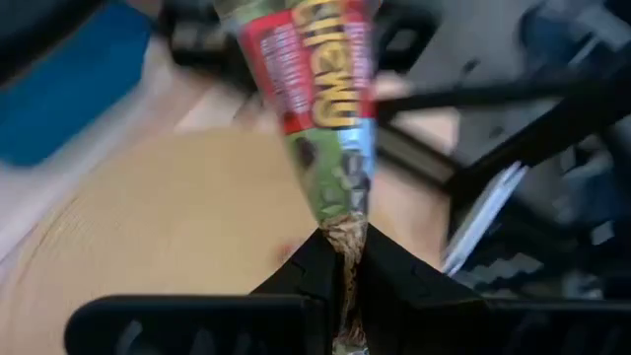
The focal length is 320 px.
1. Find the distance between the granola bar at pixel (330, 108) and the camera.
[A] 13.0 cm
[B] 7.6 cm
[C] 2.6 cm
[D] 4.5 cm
[B]
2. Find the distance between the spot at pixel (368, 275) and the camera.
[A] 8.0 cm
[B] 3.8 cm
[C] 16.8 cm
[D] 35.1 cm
[A]
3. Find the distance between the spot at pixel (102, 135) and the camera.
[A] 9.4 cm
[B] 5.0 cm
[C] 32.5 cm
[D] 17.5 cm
[C]
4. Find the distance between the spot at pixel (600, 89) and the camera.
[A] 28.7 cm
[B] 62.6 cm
[A]
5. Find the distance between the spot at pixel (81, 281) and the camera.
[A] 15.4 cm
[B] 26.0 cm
[B]
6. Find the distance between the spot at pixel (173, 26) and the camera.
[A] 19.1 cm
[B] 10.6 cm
[A]
